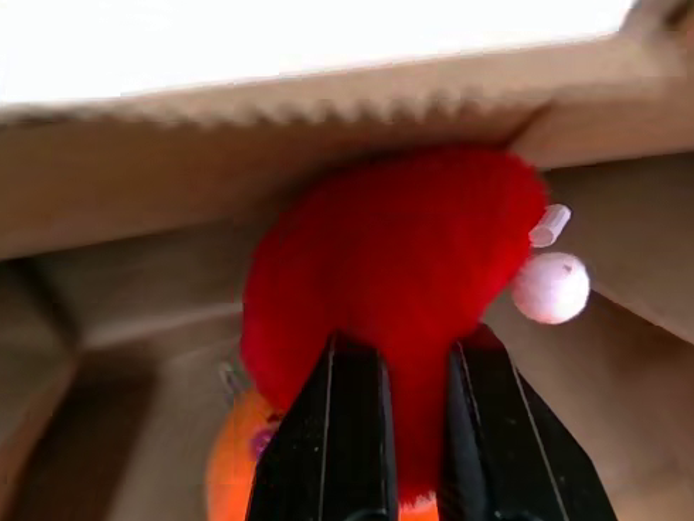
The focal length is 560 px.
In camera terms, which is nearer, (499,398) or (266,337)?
(499,398)

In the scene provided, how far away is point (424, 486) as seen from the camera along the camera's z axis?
3.03 inches

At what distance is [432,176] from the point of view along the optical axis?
0.086 meters

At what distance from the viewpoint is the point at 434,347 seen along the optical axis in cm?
7.7

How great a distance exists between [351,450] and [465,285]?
3.0cm

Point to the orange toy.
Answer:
(235, 500)

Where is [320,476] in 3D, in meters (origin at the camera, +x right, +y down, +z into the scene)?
(-0.003, 0.024, 0.062)

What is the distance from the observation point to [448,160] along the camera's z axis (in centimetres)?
8.7

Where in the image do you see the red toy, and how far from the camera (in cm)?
[391, 282], 8.0 cm

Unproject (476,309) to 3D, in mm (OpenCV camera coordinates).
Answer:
(19, 7, 81)

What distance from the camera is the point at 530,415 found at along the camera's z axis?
0.067 meters

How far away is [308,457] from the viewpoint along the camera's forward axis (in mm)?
64

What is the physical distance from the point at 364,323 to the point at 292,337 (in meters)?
0.017

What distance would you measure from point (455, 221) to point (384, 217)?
10mm

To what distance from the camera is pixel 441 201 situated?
8.4 cm

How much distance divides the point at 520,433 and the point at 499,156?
0.145 feet

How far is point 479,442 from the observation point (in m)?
0.064
